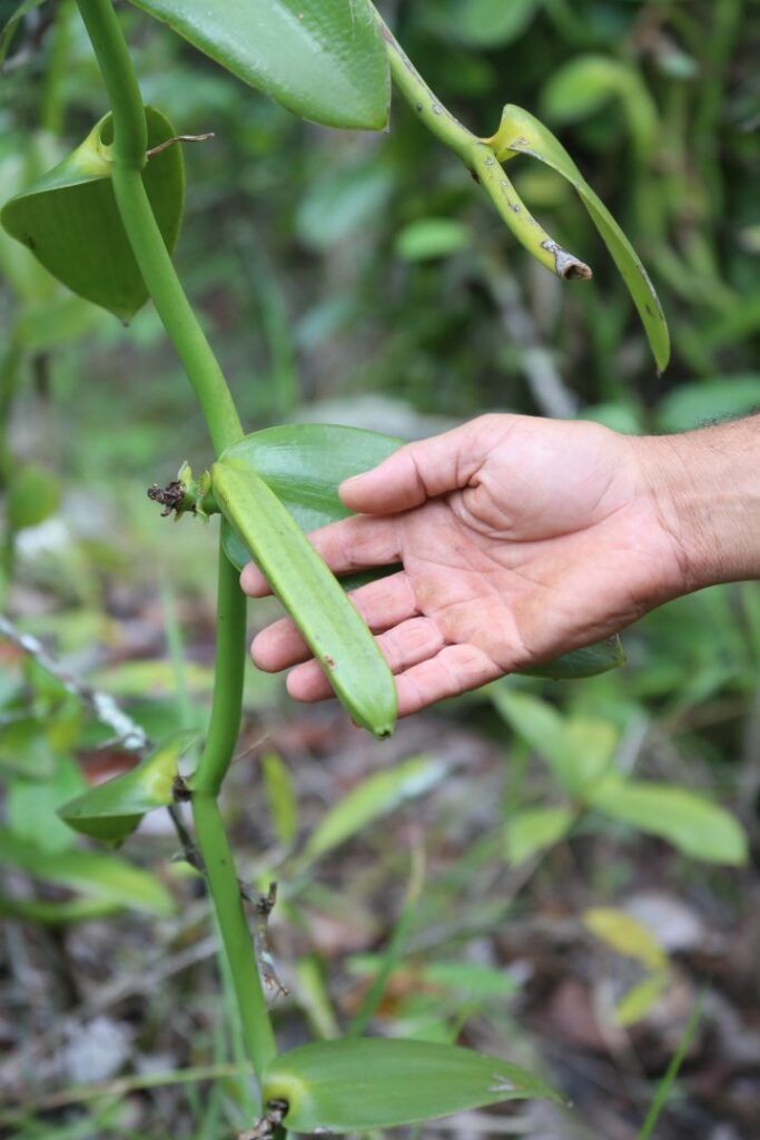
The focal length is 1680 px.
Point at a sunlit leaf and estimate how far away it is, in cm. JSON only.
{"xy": [387, 1083], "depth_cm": 67.4}
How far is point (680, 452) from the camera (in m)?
0.821
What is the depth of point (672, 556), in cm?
78.7
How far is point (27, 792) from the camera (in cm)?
91.2
